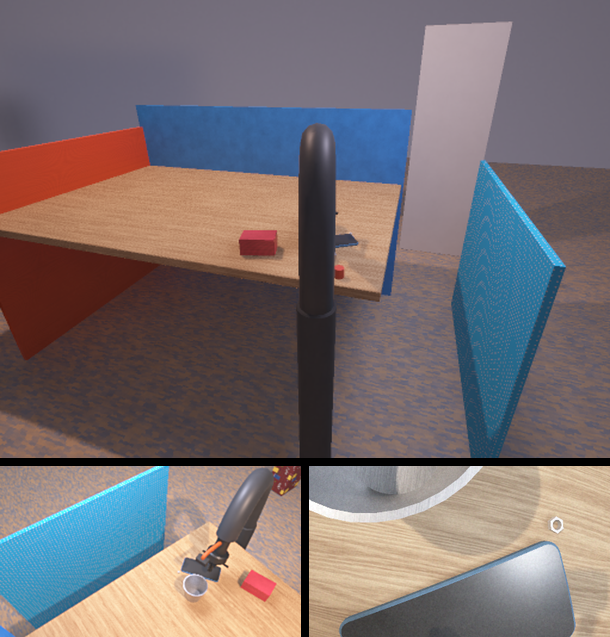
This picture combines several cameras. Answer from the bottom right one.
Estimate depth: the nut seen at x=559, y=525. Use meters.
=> about 0.174 meters
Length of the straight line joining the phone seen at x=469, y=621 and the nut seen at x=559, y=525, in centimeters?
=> about 8.9 centimeters
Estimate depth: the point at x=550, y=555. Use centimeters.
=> about 16.9 centimeters
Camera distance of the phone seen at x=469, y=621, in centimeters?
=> about 16.7 centimeters
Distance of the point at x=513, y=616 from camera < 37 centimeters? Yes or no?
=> yes
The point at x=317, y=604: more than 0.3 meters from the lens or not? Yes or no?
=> no
